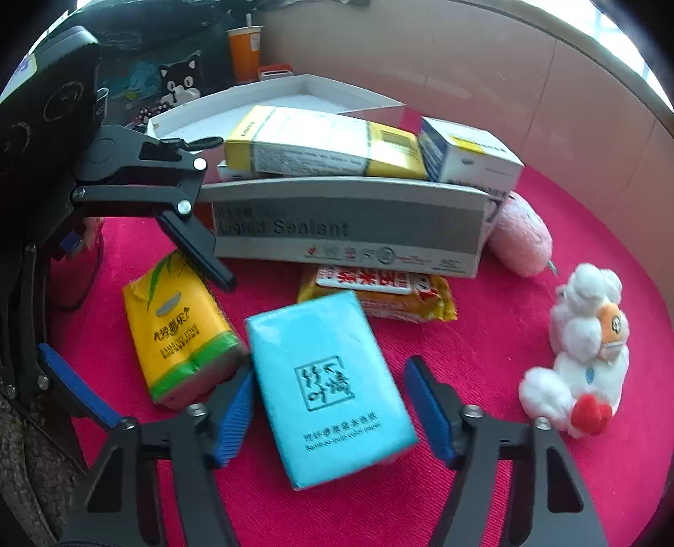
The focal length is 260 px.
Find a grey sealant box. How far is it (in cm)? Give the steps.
Location: (346, 227)
Endpoints: (339, 265), (346, 176)
Size in the image = √((346 − 339)² + (265 − 176)²) = 89 px
True size ≈ 4.3 cm
Distance = focal length × true size ÷ size in the image = 260 × 4.3 ÷ 89 = 12.6 cm
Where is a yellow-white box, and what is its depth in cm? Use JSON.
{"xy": [320, 147], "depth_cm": 11.8}
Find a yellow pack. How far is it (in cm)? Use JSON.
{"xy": [177, 333], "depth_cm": 10.1}
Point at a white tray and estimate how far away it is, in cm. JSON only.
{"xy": [270, 97], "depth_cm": 36.5}
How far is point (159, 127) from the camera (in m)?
0.285
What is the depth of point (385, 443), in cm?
8.1
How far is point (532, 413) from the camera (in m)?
0.091
